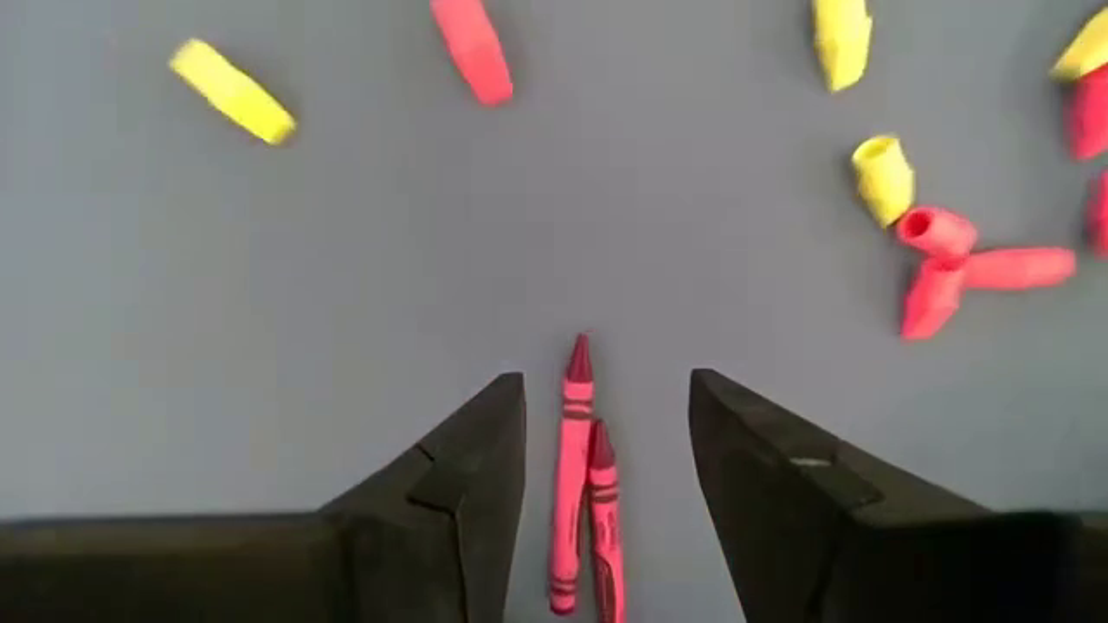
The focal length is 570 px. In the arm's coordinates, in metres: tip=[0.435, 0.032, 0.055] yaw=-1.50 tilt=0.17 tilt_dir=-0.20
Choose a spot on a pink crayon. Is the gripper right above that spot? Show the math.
Pink crayon: pixel (601, 457)
Going straight down, the gripper lands at: (581, 340)
Gap right in the picture ≈ 0.007 m
Gap up in the picture ≈ -0.036 m
Picture right, in the arm's axes = (cos(yaw), sin(yaw)) = (cos(-1.50), sin(-1.50)) = (0.071, -0.997)
Picture up, in the arm's axes = (-sin(yaw), cos(yaw)) = (0.997, 0.071)
Move = gap right × picture right + gap up × picture up = 0.007 × (0.071, -0.997) + (-0.036) × (0.997, 0.071) = (-0.035, -0.010) m
Goal = tip + move = (0.435, 0.032) + (-0.035, -0.010) = (0.400, 0.022) m
Distance to move = √((-0.035)² + (-0.010)²) = 0.036 m
Lined up (within 0.02 m)? 0.036 ≥ 0.02, so no
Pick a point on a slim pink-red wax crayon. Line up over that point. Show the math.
Slim pink-red wax crayon: pixel (579, 372)
Going straight down, the gripper lands at: (581, 340)
Gap right in the picture ≈ -0.001 m
Gap up in the picture ≈ -0.009 m
Picture right, in the arm's axes = (cos(yaw), sin(yaw)) = (cos(-1.50), sin(-1.50)) = (0.071, -0.997)
Picture up, in the arm's axes = (-sin(yaw), cos(yaw)) = (0.997, 0.071)
Move = gap right × picture right + gap up × picture up = -0.001 × (0.071, -0.997) + (-0.009) × (0.997, 0.071) = (-0.009, 0.000) m
Goal = tip + move = (0.435, 0.032) + (-0.009, 0.000) = (0.426, 0.032) m
Distance to move = √((-0.009)² + 0.000²) = 0.009 m
Lined up before the move (within 0.02 m)? 0.009 < 0.02, so yes
